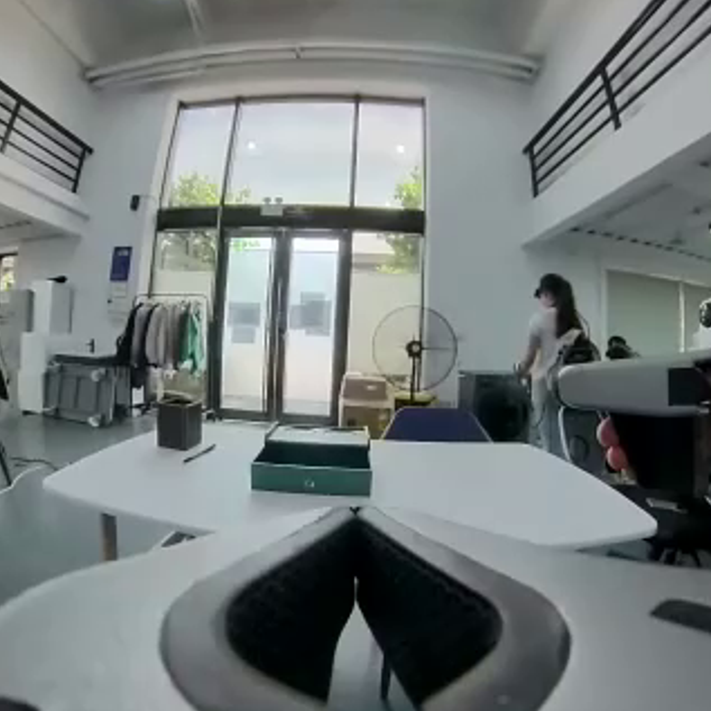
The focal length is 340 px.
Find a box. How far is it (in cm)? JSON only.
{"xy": [333, 458], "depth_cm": 77.6}
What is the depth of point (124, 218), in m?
3.842
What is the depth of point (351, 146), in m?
4.218
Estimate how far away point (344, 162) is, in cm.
420.8
